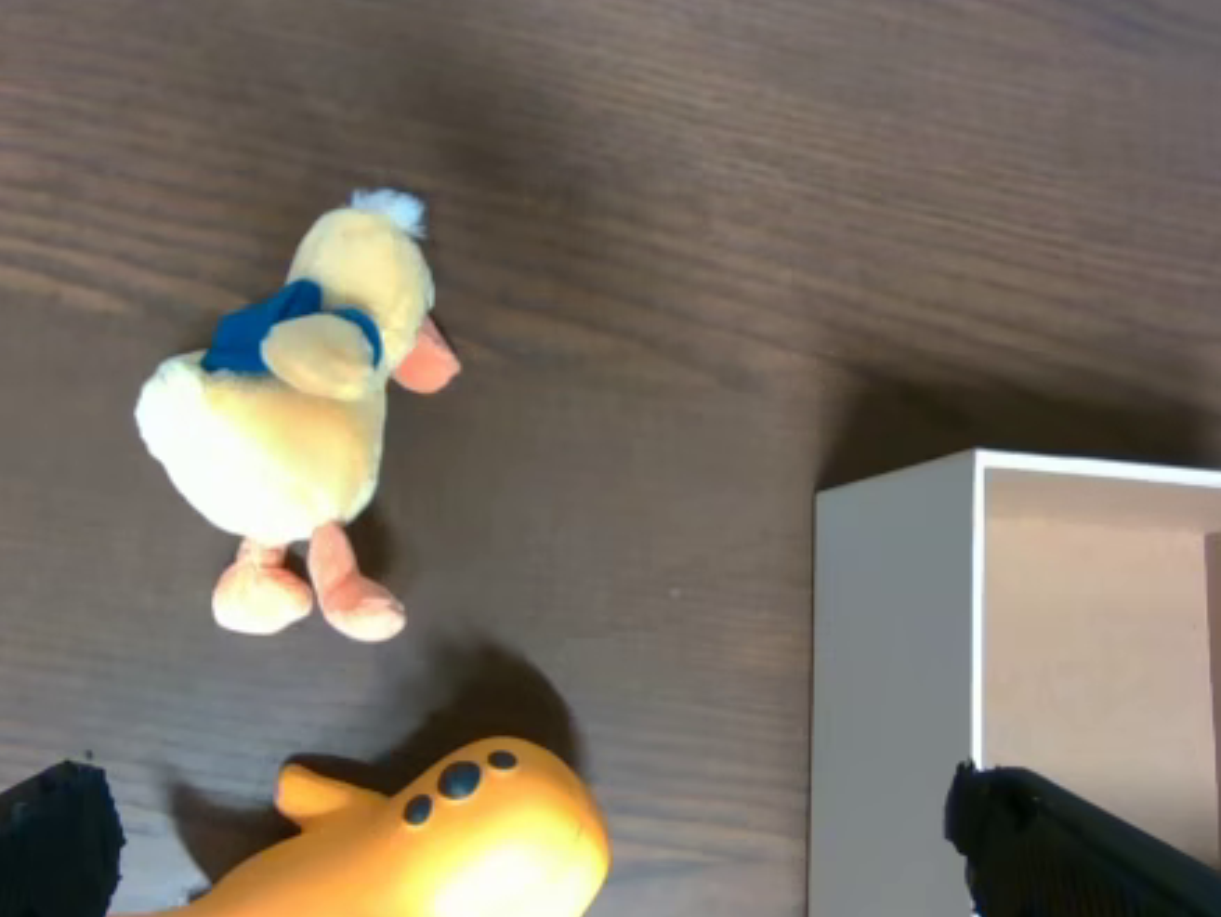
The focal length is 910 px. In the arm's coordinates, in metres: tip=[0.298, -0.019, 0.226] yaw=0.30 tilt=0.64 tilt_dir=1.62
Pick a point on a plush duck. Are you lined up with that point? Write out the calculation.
Plush duck: pixel (260, 411)
Spot straight below the gripper: (402, 694)
Gap right in the image ≈ -0.048 m
Gap up in the image ≈ 0.085 m
Image right, in the arm's axes = (cos(yaw), sin(yaw)) = (cos(0.30), sin(0.30)) = (0.955, 0.296)
Image up, in the arm's axes = (-sin(yaw), cos(yaw)) = (-0.296, 0.955)
Move = gap right × image right + gap up × image up = -0.048 × (0.955, 0.296) + 0.085 × (-0.296, 0.955) = (-0.071, 0.067) m
Target = tip + move = (0.298, -0.019) + (-0.071, 0.067) = (0.227, 0.048) m
Length of the move = √((-0.071)² + 0.067²) = 0.098 m
Lined up (within 0.02 m)? 0.098 ≥ 0.02, so no
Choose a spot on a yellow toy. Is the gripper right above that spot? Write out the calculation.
Yellow toy: pixel (458, 868)
Spot straight below the gripper: (402, 694)
Gap right in the image ≈ 0.015 m
Gap up in the image ≈ -0.046 m
Image right, in the arm's axes = (cos(yaw), sin(yaw)) = (cos(0.30), sin(0.30)) = (0.955, 0.296)
Image up, in the arm's axes = (-sin(yaw), cos(yaw)) = (-0.296, 0.955)
Move = gap right × image right + gap up × image up = 0.015 × (0.955, 0.296) + (-0.046) × (-0.296, 0.955) = (0.028, -0.039) m
Target = tip + move = (0.298, -0.019) + (0.028, -0.039) = (0.326, -0.058) m
Length of the move = √(0.028² + (-0.039)²) = 0.048 m
Lined up (within 0.02 m)? 0.048 ≥ 0.02, so no
